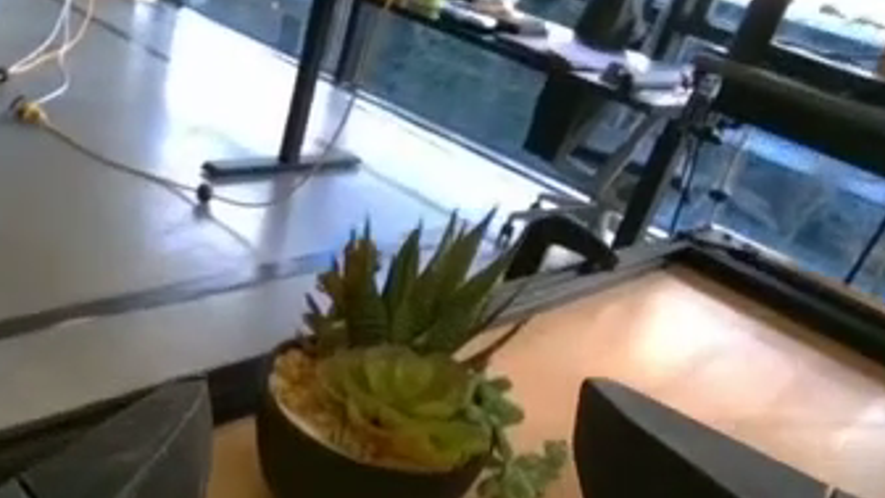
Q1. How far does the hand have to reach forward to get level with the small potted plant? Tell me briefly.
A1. Still 18.2 centimeters.

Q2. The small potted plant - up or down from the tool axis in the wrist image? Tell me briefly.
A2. Down, in its own frame.

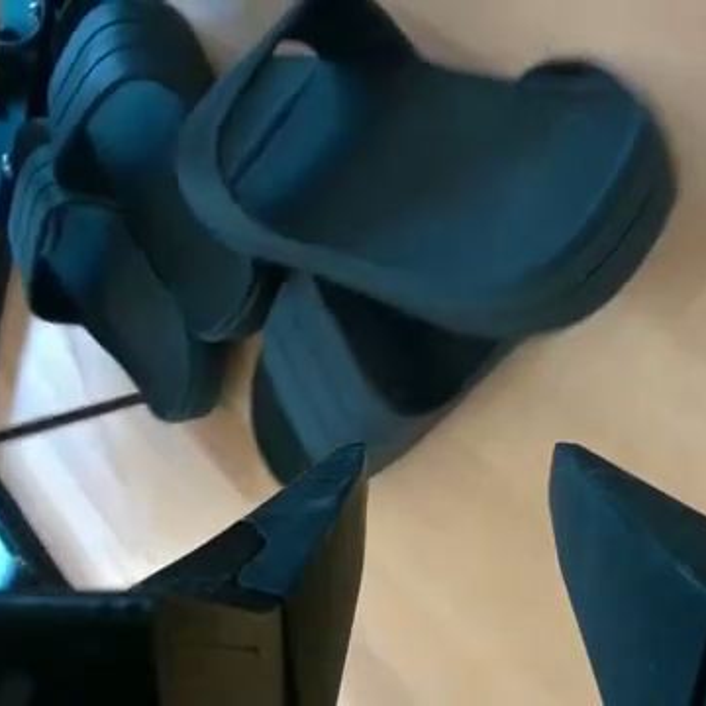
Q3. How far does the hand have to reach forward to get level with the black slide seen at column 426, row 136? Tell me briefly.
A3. Still 16.5 centimeters.

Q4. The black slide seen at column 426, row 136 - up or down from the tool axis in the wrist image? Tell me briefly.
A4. Up, in its own frame.

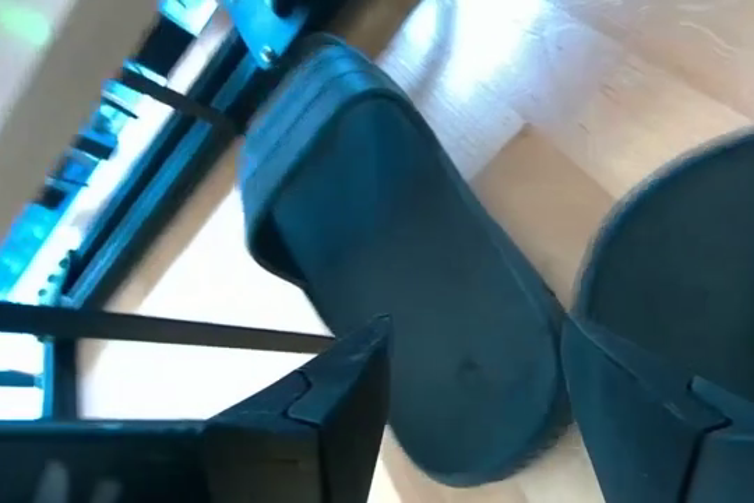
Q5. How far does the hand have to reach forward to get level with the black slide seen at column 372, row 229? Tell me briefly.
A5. Still 8.5 centimeters.

